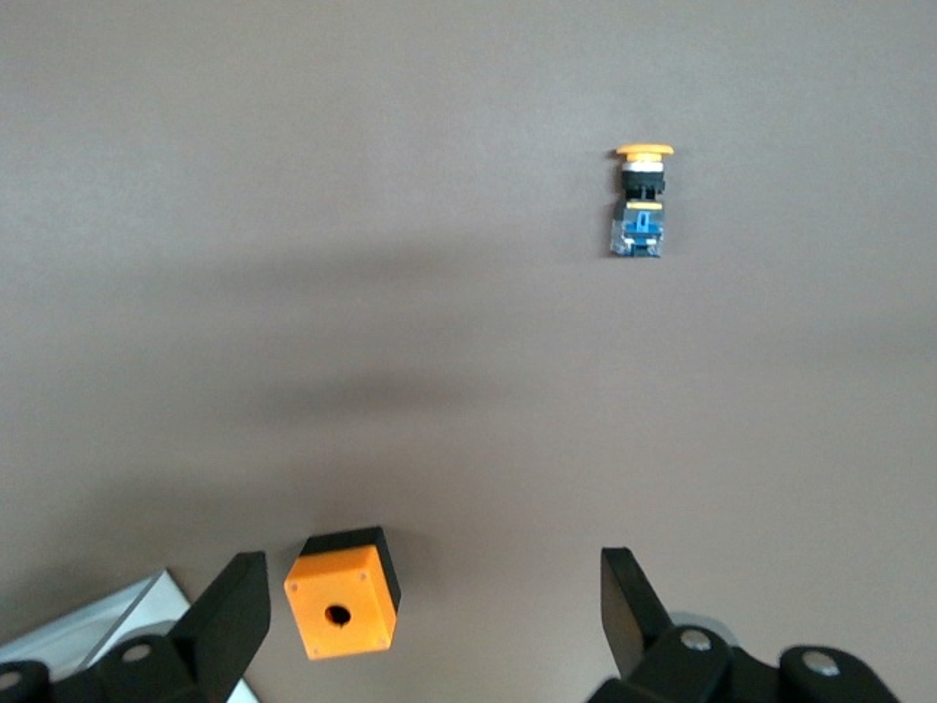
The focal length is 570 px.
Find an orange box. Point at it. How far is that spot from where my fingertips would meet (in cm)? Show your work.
Where the fingertips would meet: at (434, 560), depth ≈ 16.4 cm
Orange box: at (343, 589), depth ≈ 45.4 cm
Forward = object depth - fingertip depth = 45.4 - 16.4 = 29.0 cm
Right of the fingertips ≈ -9.3 cm
Down from the fingertips ≈ 13.0 cm
Distance = √(forward² + right² + down²) = √(29.0² + (-9.3)² + 13.0²) = 33.1 cm
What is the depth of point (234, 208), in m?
0.437
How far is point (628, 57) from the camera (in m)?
0.397
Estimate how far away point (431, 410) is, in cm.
47.5
